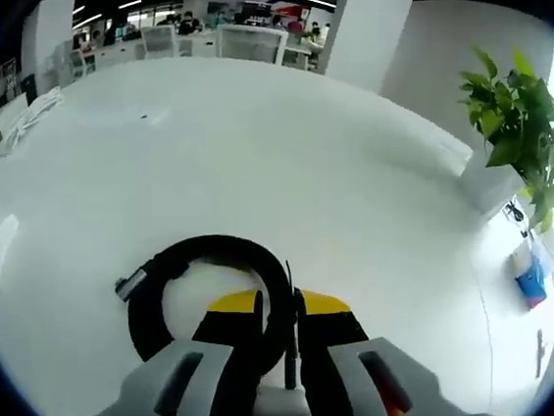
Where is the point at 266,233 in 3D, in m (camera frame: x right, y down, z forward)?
(-0.010, 0.022, 0.183)

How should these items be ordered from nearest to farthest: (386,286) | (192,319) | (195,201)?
(192,319) < (386,286) < (195,201)

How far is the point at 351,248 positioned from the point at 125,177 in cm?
25.7

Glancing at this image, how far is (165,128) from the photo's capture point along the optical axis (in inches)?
10.59

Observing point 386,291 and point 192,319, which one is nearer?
point 192,319

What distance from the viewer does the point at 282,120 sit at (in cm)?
34.3

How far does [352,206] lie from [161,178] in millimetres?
220

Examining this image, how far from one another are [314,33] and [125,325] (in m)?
4.897

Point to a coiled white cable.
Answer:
[29,115]

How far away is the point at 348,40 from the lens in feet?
5.705

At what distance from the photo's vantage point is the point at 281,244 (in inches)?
6.99

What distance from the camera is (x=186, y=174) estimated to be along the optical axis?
214mm

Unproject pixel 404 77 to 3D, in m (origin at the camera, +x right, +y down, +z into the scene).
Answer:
(1.853, -1.897, 2.140)

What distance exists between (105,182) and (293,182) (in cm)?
22.6

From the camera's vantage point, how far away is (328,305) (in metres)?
0.092

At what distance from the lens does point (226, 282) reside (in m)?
0.135

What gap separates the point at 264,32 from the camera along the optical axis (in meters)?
0.959

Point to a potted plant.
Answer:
[519, 134]

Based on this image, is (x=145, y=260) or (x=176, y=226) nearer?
(x=145, y=260)

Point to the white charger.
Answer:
(284, 404)
